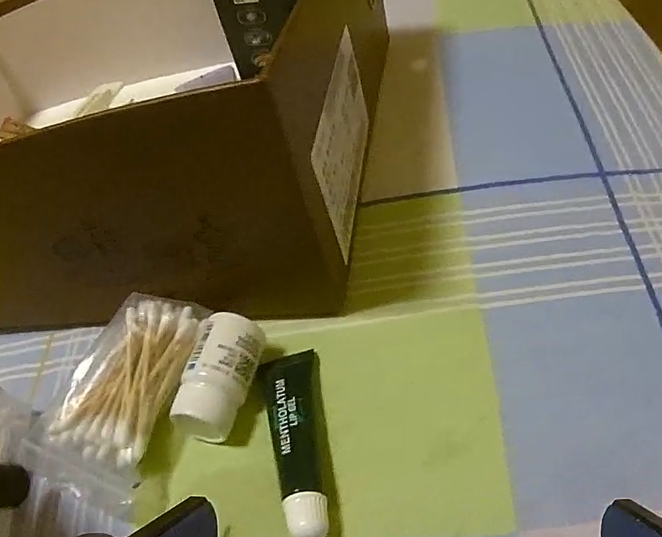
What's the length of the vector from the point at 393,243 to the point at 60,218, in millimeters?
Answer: approx 149 mm
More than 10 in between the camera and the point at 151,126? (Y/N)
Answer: N
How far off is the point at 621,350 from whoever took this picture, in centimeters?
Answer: Its depth is about 21.2 cm.
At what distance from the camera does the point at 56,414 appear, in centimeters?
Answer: It's 23.3 cm away.
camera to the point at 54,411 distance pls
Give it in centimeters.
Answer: Roughly 25.4 cm.
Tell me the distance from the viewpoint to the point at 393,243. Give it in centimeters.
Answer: Approximately 27.7 cm.
